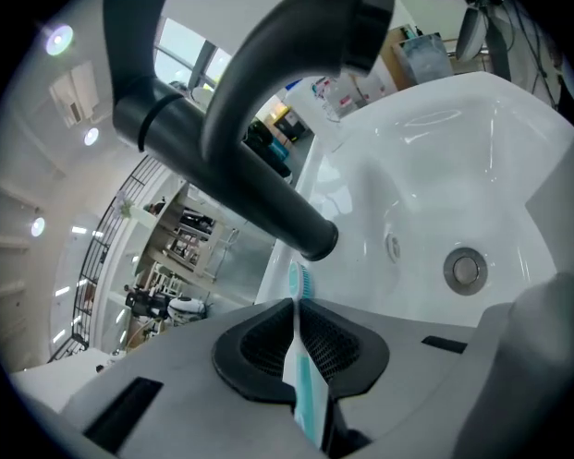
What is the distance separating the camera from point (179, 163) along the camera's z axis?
70 mm

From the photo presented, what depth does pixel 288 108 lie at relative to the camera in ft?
6.419

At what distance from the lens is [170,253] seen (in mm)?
1274

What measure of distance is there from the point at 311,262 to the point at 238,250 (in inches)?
61.47

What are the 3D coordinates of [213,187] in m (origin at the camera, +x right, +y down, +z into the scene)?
(-0.047, -0.027, 0.082)

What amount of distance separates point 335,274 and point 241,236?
1.689 m

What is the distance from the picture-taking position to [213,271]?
1.780 meters

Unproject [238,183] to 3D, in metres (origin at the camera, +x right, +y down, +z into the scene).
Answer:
(-0.030, -0.029, 0.082)

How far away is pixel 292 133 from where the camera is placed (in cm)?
220.9

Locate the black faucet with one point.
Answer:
(222,115)

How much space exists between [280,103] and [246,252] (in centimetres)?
268.4

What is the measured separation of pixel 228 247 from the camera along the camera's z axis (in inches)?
71.63

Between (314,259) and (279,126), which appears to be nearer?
(314,259)

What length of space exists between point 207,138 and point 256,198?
4.7 cm

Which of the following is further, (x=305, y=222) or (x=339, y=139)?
(x=339, y=139)

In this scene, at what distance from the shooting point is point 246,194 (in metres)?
0.087

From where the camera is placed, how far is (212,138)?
0.066 m

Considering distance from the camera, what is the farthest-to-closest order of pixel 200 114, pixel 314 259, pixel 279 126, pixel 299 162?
pixel 279 126 → pixel 299 162 → pixel 314 259 → pixel 200 114
